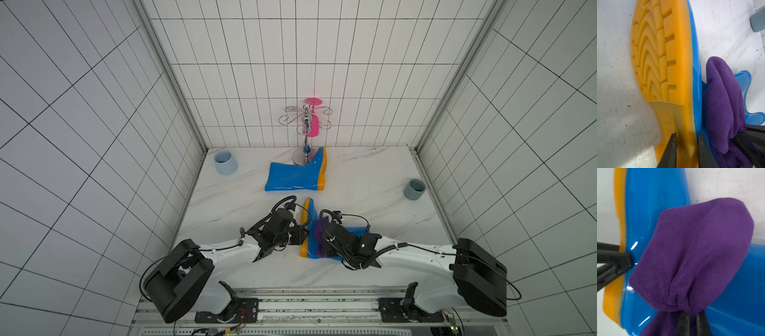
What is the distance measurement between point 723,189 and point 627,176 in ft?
0.401

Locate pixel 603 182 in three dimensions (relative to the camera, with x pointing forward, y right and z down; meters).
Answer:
(0.244, -0.176, -0.150)

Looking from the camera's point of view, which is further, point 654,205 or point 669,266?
point 654,205

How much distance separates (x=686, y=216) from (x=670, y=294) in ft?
0.219

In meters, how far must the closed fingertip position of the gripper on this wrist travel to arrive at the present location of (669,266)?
0.047

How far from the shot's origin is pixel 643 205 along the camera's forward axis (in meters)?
0.103

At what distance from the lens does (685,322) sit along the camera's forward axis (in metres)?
0.066

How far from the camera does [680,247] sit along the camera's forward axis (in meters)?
0.086

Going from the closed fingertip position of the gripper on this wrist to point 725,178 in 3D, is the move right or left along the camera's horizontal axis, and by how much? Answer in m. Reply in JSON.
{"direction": "right", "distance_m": 0.055}

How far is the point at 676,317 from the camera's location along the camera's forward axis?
81 mm

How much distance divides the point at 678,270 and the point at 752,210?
12.6cm

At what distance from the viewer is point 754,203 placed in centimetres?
11.7

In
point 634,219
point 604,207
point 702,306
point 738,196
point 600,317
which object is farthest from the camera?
point 604,207

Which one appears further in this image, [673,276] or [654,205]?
[654,205]

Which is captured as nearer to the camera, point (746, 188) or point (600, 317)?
point (746, 188)

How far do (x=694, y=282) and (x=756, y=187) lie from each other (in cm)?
15.0

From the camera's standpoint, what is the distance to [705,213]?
0.289 feet

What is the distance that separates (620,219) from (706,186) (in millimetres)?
127

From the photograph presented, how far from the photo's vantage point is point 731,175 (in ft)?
0.432

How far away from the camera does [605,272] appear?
0.099 m

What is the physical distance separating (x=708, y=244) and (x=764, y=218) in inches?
3.97

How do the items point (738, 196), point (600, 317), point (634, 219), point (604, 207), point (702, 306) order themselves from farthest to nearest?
1. point (604, 207)
2. point (600, 317)
3. point (738, 196)
4. point (634, 219)
5. point (702, 306)

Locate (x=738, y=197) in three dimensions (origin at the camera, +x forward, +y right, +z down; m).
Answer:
(0.125, 0.084, -0.073)

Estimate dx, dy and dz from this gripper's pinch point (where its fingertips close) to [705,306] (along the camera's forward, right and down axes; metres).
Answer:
(-0.021, 0.006, -0.010)

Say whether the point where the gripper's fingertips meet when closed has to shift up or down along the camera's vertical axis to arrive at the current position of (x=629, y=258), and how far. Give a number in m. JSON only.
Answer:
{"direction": "up", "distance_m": 0.044}

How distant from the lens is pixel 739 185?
0.127 meters

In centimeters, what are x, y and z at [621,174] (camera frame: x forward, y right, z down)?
(9.7, -5.5, -6.8)
